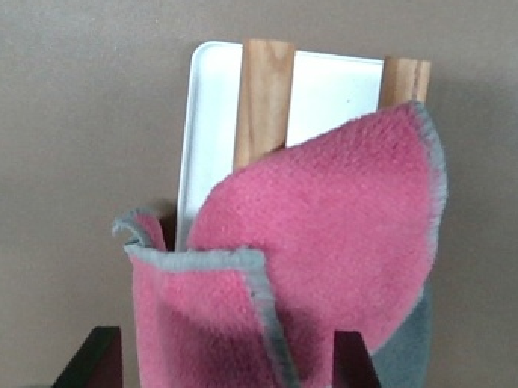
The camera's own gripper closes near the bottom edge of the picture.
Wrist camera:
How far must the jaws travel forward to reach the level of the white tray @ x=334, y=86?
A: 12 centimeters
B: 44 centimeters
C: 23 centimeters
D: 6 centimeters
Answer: A
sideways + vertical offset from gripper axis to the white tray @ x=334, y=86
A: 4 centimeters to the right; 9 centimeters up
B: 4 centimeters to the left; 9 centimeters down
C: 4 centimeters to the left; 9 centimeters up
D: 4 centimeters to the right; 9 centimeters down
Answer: A
